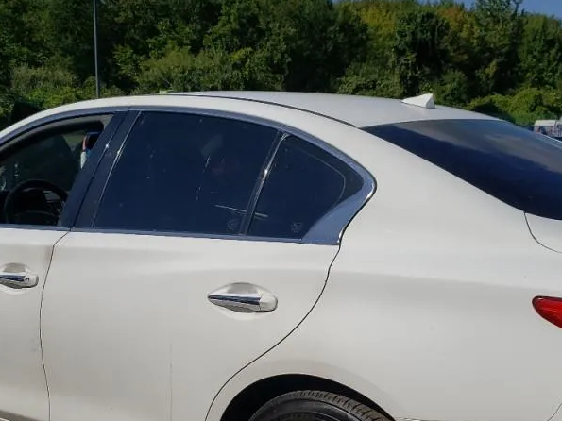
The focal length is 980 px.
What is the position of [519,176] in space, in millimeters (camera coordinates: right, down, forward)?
(757, -109, 3093)

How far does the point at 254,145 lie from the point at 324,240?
538 mm

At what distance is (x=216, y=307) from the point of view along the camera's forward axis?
302cm

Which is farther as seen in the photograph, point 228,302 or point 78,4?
point 78,4

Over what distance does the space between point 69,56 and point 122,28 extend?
4834 mm

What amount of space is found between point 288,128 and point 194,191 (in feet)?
1.32

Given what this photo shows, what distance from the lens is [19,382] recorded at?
3.65 meters

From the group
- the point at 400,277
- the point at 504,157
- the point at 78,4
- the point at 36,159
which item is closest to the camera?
the point at 400,277

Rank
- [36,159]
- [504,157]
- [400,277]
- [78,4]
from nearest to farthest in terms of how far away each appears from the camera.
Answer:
[400,277] < [504,157] < [36,159] < [78,4]

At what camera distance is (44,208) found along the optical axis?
166 inches

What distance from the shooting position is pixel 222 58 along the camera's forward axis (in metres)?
58.0

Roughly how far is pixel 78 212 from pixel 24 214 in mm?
583

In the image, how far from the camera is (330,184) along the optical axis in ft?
9.99

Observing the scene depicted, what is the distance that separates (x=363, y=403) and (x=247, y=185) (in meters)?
0.88

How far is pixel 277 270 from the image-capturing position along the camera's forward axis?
9.59ft

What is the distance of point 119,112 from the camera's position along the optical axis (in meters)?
3.76

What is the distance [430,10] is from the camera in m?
67.9

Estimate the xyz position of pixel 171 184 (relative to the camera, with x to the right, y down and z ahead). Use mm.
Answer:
(-382, -89, 3442)

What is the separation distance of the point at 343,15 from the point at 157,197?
6787cm

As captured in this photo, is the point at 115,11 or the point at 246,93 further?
the point at 115,11

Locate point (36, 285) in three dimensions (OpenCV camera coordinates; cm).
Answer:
(-89, 27, 357)

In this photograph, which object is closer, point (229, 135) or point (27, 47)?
point (229, 135)

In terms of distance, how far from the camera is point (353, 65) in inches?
2685
